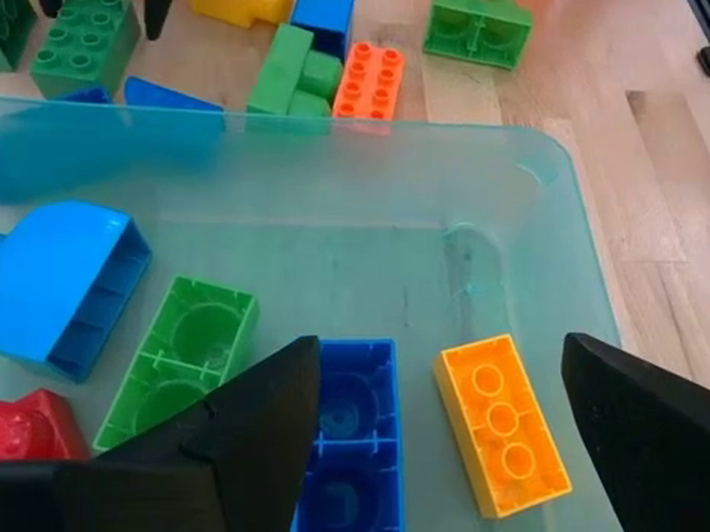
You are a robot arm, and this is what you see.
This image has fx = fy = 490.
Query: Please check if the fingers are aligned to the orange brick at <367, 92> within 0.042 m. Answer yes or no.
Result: no
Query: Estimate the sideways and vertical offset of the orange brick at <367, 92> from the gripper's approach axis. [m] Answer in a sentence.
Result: To center the orange brick at <367, 92> on the tool axis, the gripper moves 0.025 m left and 0.053 m up.
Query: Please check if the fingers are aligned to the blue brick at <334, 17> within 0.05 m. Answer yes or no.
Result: no
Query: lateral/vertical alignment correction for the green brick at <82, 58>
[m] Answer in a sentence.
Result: To face the green brick at <82, 58> head-on, the hand should translate 0.167 m left and 0.070 m up.
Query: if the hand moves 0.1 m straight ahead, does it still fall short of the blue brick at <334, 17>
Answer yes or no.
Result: yes
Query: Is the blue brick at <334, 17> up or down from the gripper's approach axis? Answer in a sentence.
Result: For pointing at the blue brick at <334, 17>, the required vertical shift in the gripper's frame is up.
